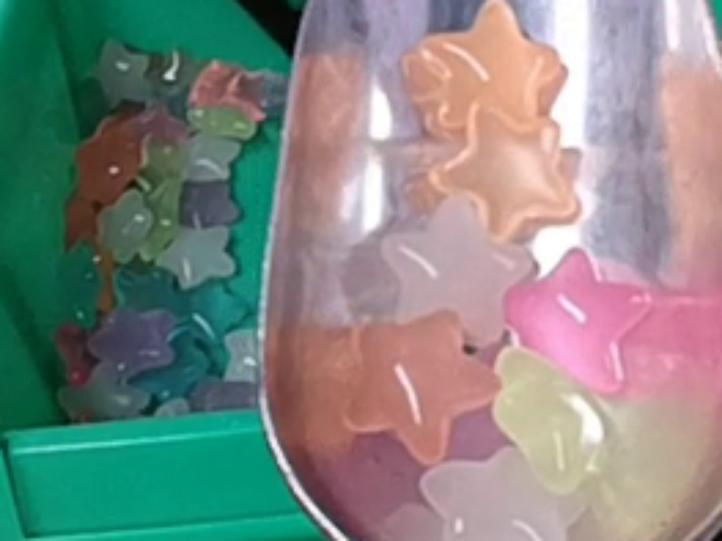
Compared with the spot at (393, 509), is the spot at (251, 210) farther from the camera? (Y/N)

Y

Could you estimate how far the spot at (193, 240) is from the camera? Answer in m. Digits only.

0.25

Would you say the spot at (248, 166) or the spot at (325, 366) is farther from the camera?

spot at (248, 166)

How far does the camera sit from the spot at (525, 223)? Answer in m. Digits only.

0.10

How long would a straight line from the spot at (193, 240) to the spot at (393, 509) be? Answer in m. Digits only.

0.16

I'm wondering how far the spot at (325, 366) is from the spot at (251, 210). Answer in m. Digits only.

0.17

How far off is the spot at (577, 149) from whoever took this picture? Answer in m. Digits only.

0.11

